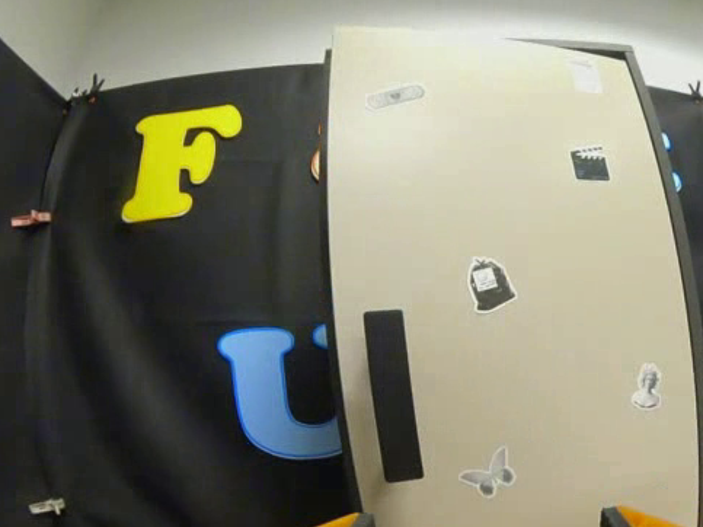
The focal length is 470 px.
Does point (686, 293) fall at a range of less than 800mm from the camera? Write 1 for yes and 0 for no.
1
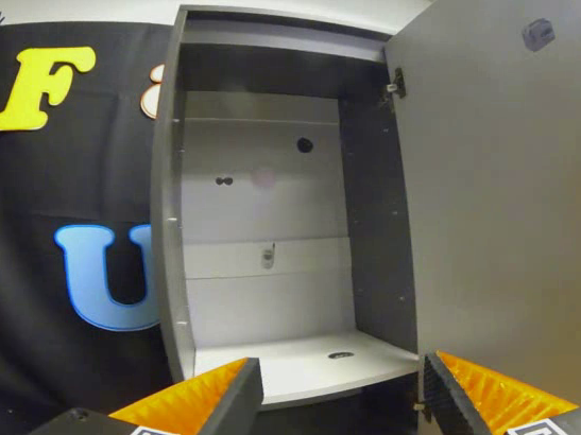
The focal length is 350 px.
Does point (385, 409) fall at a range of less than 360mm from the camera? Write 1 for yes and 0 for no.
0
